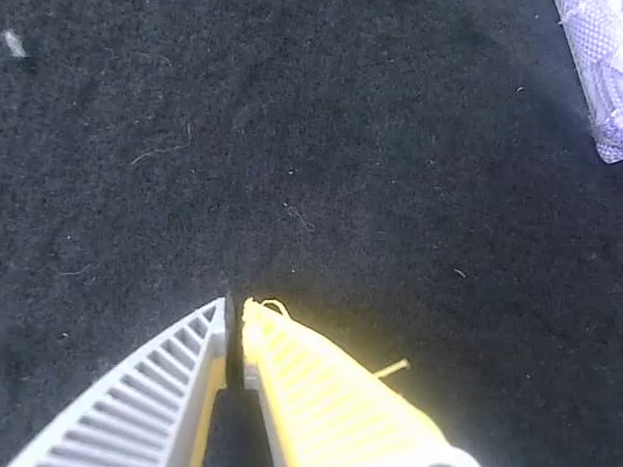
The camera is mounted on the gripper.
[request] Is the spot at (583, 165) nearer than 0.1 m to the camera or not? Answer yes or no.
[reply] No.
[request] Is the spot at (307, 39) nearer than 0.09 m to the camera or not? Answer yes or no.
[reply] No.
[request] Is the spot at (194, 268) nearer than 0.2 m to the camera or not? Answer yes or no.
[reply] Yes.
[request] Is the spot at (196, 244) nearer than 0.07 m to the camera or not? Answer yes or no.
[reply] No.
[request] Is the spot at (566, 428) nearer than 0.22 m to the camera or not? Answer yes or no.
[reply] Yes.
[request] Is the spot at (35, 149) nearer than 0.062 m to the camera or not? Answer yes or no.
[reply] No.
